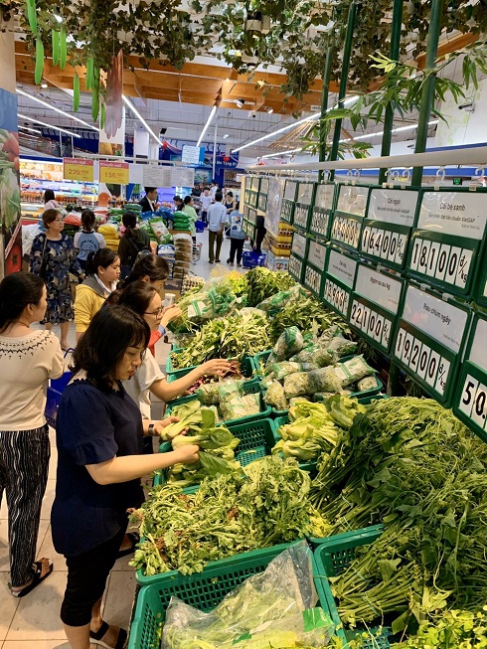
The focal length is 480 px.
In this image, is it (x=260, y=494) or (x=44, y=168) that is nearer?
(x=260, y=494)

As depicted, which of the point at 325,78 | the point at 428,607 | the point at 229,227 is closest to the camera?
the point at 428,607

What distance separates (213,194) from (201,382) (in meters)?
19.2

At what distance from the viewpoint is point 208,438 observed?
2523 mm

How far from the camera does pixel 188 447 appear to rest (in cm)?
233

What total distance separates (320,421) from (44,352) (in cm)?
154

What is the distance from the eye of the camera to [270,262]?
7730 mm

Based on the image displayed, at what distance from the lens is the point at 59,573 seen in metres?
3.12

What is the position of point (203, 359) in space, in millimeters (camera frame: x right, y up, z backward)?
(-315, -272, -3791)

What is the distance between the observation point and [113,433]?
6.63 feet

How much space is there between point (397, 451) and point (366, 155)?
303 centimetres

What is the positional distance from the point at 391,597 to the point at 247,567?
52 cm

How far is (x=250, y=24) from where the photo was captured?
407cm

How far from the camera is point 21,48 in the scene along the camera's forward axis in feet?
22.6

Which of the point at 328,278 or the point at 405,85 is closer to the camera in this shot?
the point at 405,85

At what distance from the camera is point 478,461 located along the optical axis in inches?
79.6

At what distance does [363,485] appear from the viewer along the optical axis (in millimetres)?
2082

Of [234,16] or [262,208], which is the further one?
[262,208]

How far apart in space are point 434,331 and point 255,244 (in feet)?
29.4

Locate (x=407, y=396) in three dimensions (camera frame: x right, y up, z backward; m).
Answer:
(0.93, -0.40, -2.73)

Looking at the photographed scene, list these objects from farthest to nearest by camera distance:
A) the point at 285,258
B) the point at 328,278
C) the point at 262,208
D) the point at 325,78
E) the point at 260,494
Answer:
the point at 262,208, the point at 285,258, the point at 325,78, the point at 328,278, the point at 260,494

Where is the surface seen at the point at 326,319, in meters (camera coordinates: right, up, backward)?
(0.67, 0.04, -3.91)

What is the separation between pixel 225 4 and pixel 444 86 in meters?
3.31
